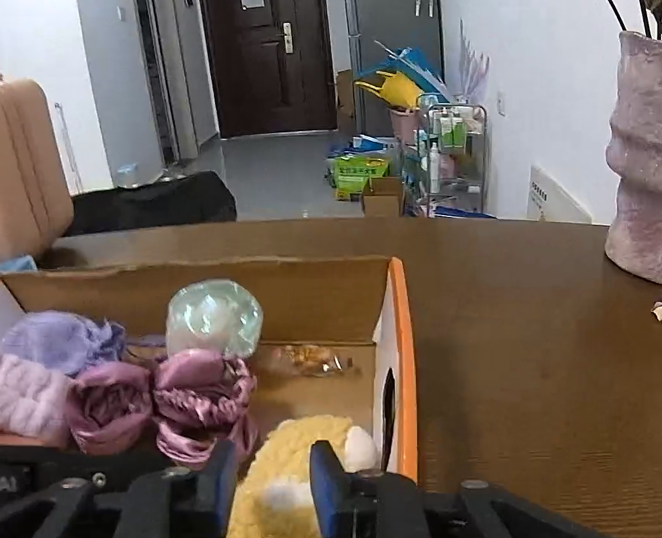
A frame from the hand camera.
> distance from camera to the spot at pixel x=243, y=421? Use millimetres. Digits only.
253
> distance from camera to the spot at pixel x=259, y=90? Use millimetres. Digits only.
4446
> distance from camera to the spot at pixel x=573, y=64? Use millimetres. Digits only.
1005
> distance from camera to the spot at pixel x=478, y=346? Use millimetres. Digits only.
336
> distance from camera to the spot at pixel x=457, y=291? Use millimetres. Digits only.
406
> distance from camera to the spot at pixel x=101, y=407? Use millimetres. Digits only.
233
